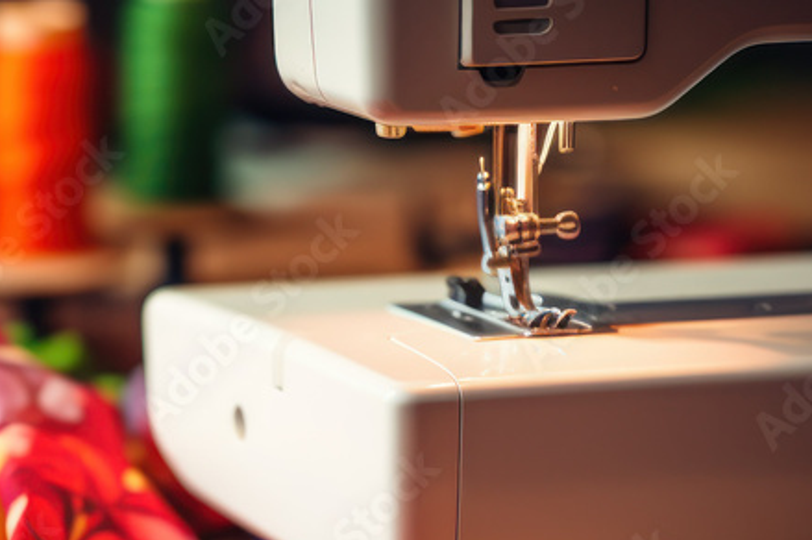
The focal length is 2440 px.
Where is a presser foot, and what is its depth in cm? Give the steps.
Position in the image: (520, 222)
Opposite edges: (515, 126), (528, 333)
Size in pixels = √((528 - 515)² + (333 - 126)²) = 207 px
Actual size ≈ 4.0 cm
Depth = focal length · actual size / size in pixels = 2440 · 4.0 / 207 = 47.1 cm
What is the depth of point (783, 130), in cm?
87.4
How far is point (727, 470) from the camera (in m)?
0.450
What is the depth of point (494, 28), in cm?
45.3
